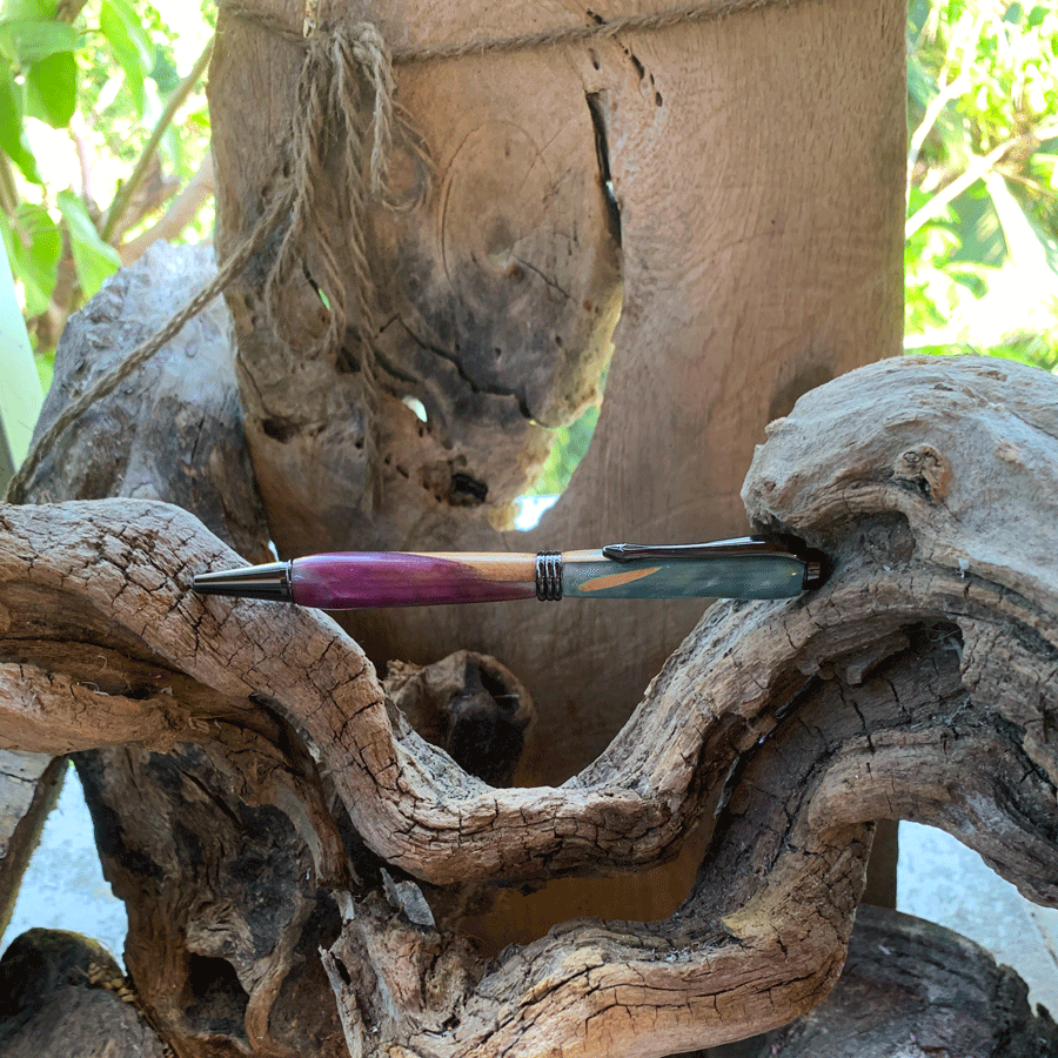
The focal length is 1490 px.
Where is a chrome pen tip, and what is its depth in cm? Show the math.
Pixel: (248, 582)
Edges: (192, 583), (289, 581)
Size in the image = sqrt((289 - 192)^2 + (583 - 581)^2) = 97 px
True size ≈ 2.2 cm
Depth = focal length * true size / size in the image = 1490 * 2.2 / 97 = 33.8 cm
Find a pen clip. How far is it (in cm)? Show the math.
Pixel: (731, 550)
Edges: (604, 548), (823, 557)
Size in the image = sqrt((823 - 604)^2 + (557 - 548)^2) = 219 px
True size ≈ 4.9 cm
Depth = focal length * true size / size in the image = 1490 * 4.9 / 219 = 33.3 cm
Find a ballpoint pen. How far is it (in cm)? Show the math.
Pixel: (531, 573)
Edges: (198, 587), (823, 568)
Size in the image = sqrt((823 - 198)^2 + (587 - 568)^2) = 625 px
True size ≈ 13.9 cm
Depth = focal length * true size / size in the image = 1490 * 13.9 / 625 = 33.1 cm
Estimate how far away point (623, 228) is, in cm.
42.2
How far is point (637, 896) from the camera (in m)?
0.445
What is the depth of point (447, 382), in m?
0.463
